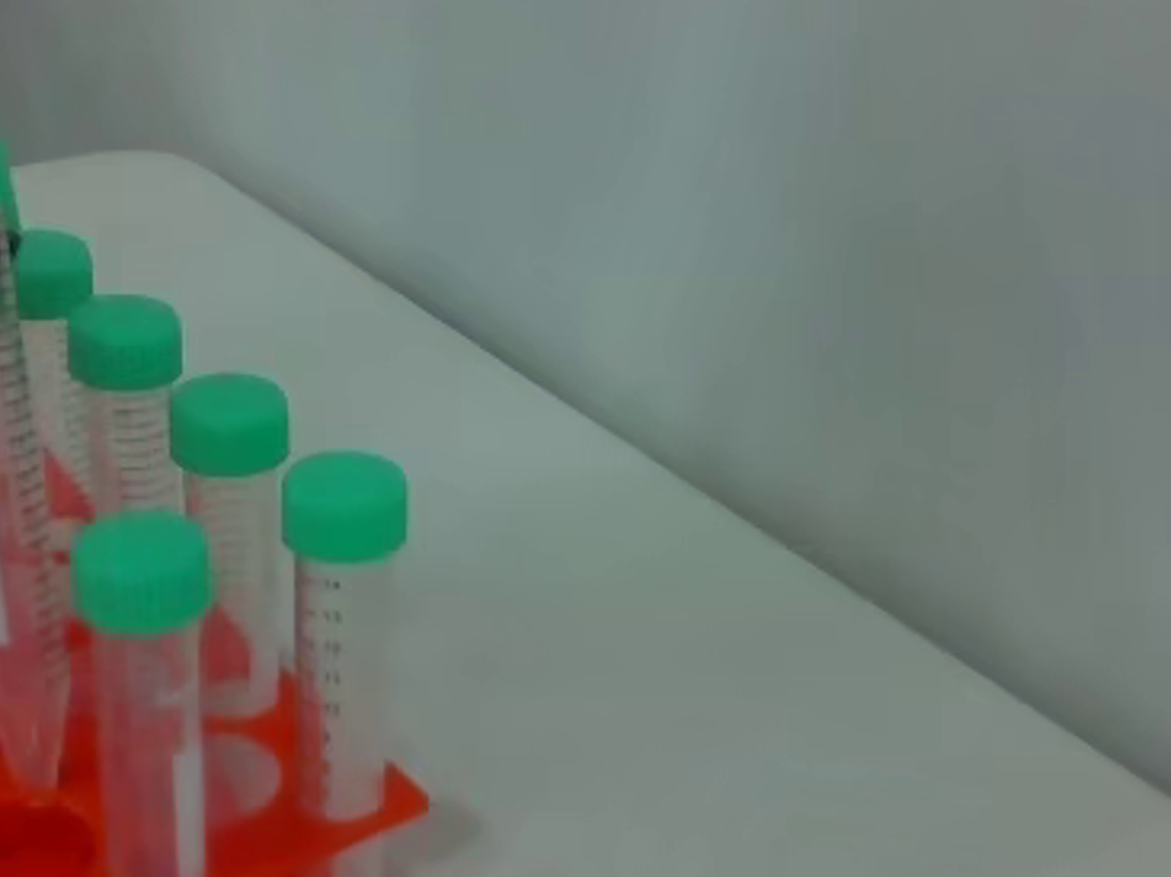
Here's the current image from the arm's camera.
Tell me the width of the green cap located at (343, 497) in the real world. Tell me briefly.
20mm
